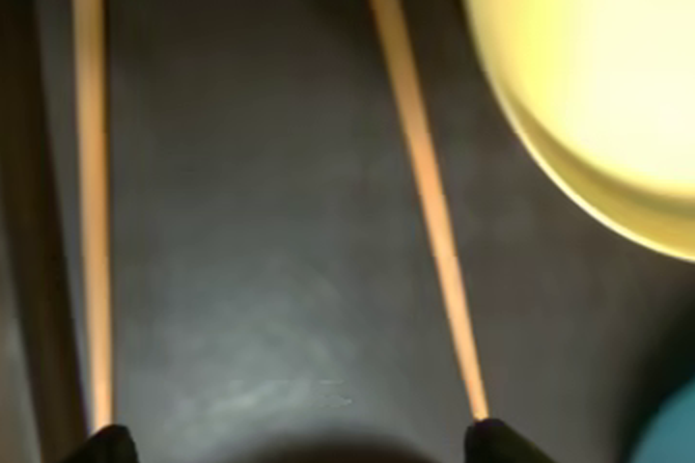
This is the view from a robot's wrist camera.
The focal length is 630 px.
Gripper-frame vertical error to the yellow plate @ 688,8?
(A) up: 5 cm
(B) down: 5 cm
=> (A) up: 5 cm
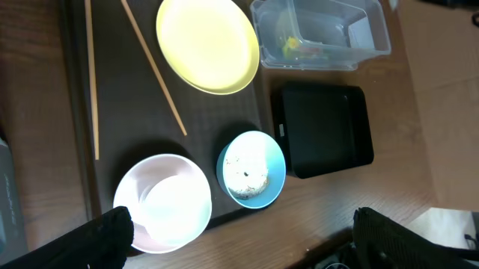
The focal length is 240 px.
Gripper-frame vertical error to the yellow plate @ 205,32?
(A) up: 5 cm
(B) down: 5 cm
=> (A) up: 5 cm
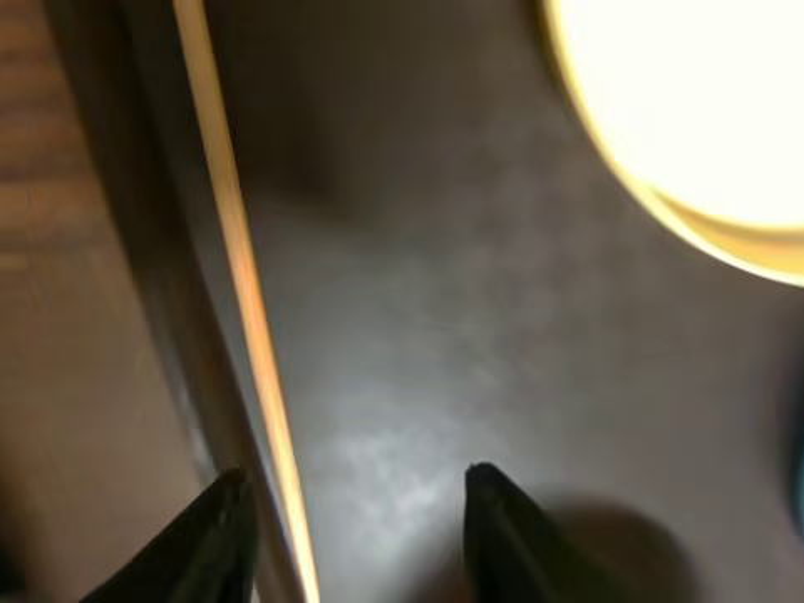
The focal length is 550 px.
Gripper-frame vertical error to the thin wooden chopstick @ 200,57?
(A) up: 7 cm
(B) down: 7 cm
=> (A) up: 7 cm
